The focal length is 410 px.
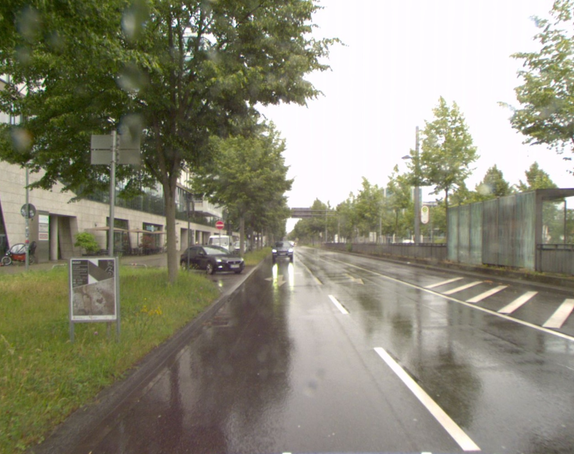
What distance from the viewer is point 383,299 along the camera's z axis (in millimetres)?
11516

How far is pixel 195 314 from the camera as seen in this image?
869 centimetres

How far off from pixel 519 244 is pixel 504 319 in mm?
7174

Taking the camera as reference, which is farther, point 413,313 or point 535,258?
point 535,258

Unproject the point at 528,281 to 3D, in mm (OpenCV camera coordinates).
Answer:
(7806, 1786, 13270)

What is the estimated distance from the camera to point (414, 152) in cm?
2256

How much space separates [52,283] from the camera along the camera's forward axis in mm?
13133

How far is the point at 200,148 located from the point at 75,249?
2509 cm

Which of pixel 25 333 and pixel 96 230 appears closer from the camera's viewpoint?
pixel 25 333

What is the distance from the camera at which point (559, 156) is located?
12883 millimetres

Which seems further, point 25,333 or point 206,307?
point 206,307

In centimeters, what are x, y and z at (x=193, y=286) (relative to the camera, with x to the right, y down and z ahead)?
(-288, 184, 1259)

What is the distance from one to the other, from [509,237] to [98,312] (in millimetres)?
14248

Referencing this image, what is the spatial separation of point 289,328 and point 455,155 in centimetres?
1651

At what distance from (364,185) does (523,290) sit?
29.7m

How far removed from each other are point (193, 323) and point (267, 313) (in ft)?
7.54

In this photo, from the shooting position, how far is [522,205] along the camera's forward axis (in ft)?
47.0

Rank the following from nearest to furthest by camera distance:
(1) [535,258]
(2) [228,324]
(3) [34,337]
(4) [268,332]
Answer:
(3) [34,337] < (4) [268,332] < (2) [228,324] < (1) [535,258]

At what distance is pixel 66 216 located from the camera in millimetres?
31442

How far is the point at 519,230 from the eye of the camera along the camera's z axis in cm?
1440

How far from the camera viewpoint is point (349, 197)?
52.6m

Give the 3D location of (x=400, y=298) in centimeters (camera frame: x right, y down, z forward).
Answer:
(321, 204, 1158)

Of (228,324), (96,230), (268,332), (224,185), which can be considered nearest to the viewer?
(268,332)
